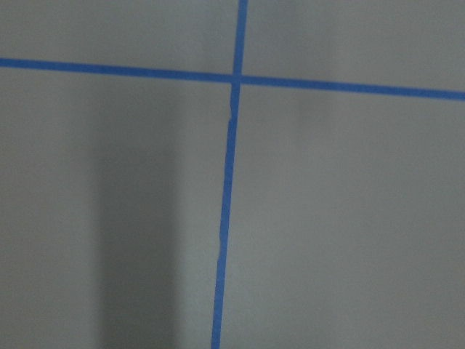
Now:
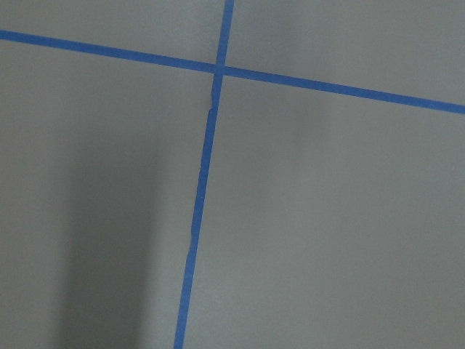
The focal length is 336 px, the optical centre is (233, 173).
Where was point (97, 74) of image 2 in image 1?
[120, 94]
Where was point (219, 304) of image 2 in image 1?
[250, 302]
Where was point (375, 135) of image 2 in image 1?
[395, 132]
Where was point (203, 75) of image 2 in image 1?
[221, 86]
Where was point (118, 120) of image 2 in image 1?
[143, 136]
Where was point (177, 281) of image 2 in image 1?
[210, 284]
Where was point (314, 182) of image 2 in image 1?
[336, 183]
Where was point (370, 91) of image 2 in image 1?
[389, 87]
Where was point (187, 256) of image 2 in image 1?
[217, 260]
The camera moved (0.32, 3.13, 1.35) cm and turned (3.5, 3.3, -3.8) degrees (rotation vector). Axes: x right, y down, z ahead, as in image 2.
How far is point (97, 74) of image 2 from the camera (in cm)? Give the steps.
In image 1: (120, 94)
Lens distortion: small
Without the rotation = (120, 94) rotated by (-3.5, -3.3, 3.8) degrees = (105, 106)
Shift in y = 106 − 74 = 32 px
Pixels from centre = 106 − 173 = -67 px
Depth = (focal length × move down − pixels from centre × move ahead) / shift = (336 × 3.13 − (-67) × 1.35) / 32 = (1051.68 − (-90.45)) / 32 = 1142.13 / 32 = 35.7 cm
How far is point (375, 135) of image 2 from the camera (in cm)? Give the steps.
In image 1: (395, 132)
Lens distortion: small
Without the rotation = (395, 132) rotated by (-3.5, -3.3, 3.8) degrees = (373, 163)
Shift in y = 163 − 135 = 28 px
Pixels from centre = 163 − 173 = -10 px
Depth = (focal length × move down − pixels from centre × move ahead) / shift = (336 × 3.13 − (-10) × 1.35) / 28 = (1051.68 − (-13.5)) / 28 = 1065.18 / 28 = 38.0 cm
